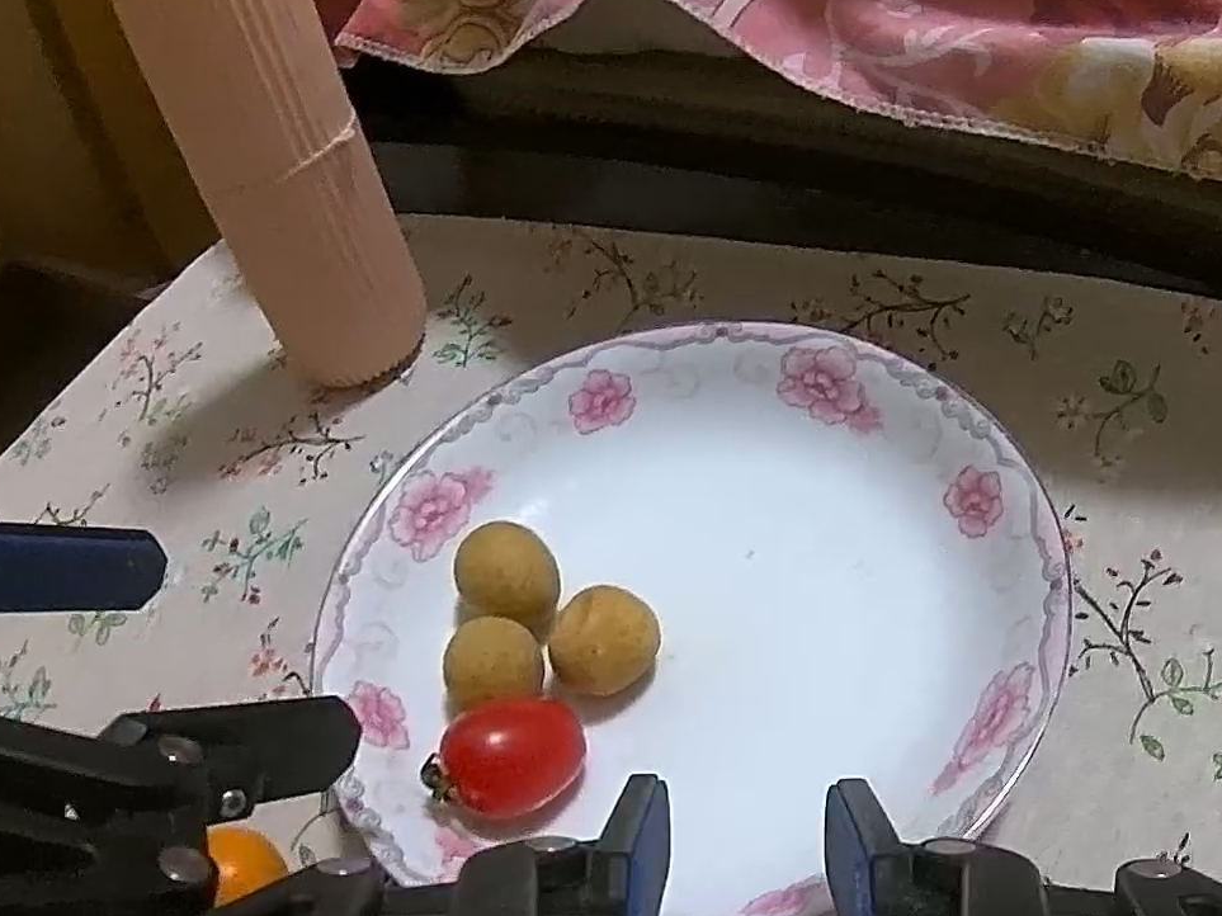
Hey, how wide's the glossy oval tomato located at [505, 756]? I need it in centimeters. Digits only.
3.6
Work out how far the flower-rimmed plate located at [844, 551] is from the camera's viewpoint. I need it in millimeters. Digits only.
248
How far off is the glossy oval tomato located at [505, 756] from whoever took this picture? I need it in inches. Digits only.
7.8
